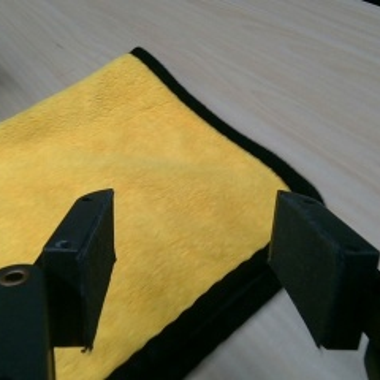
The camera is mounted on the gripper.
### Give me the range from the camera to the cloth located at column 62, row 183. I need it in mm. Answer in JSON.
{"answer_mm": 199}

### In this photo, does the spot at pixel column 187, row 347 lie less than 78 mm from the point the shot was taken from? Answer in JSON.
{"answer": false}

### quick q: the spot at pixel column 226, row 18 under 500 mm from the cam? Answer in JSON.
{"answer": true}

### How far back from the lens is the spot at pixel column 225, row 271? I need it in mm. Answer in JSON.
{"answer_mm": 168}

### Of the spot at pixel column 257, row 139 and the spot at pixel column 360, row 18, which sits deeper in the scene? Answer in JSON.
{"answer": "spot at pixel column 360, row 18"}

